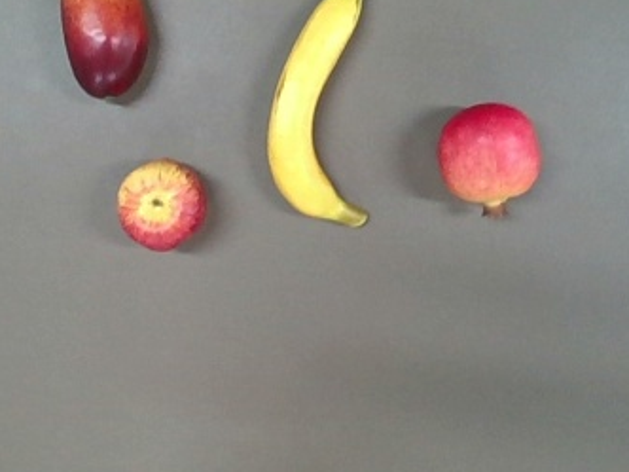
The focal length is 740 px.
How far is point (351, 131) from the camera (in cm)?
61.4
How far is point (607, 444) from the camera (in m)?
0.630
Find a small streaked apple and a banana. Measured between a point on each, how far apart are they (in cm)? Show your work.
Small streaked apple: pixel (161, 194), depth ~ 57.1 cm
Banana: pixel (296, 171), depth ~ 58.5 cm
Gap across the image ~ 10.7 cm
Depth gap = 58.5 - 57.1 = 1.4 cm
Total distance = sqrt(gap across the image**2 + depth gap**2) = sqrt(10.7**2 + 1.4**2) = 10.8 cm
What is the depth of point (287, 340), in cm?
64.3
